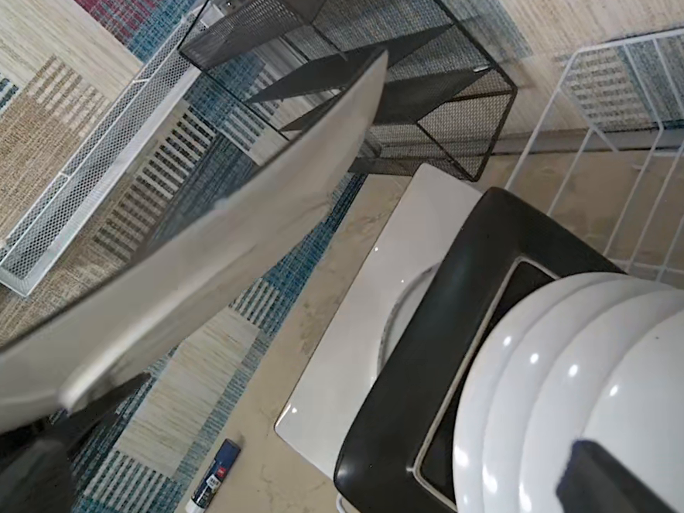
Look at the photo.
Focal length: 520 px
I'd like the distance from the camera to the point at (x=576, y=343).

28.3 cm

how far away is the point at (x=579, y=483) from the camera in this shot

9.8 cm

What's the camera depth reading for the point at (x=107, y=435)?

81.3 cm

What is the true 3D distance from the point at (x=74, y=66) to the point at (x=576, y=343)?

73.2 cm

